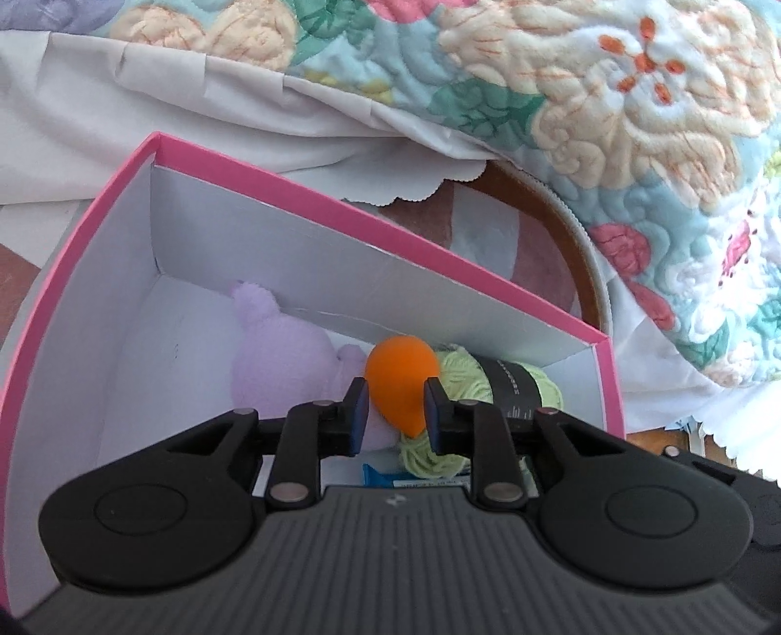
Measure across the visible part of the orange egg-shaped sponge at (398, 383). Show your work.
True size ≈ 4.7 cm
Edges: (388, 422), (411, 336)
Size in pixels = √((411 - 388)² + (422 - 336)²) = 89 px
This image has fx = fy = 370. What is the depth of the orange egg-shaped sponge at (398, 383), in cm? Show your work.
Depth = focal length × true size / size in pixels = 370 × 4.7 / 89 = 19.5 cm
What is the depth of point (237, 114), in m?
0.17
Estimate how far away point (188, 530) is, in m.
0.04
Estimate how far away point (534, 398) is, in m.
0.20
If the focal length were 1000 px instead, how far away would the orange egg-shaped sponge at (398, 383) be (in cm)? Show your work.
Depth = focal length × true size / size in pixels = 1000 × 4.7 / 89 = 52.8 cm
